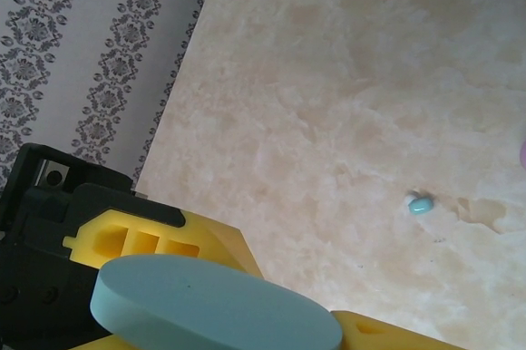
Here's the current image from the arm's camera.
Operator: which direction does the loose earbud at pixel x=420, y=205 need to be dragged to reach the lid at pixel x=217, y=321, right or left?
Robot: Left
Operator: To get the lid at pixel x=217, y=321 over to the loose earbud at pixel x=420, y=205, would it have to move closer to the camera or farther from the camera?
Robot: Farther
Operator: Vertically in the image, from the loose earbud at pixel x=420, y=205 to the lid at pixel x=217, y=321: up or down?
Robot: Down
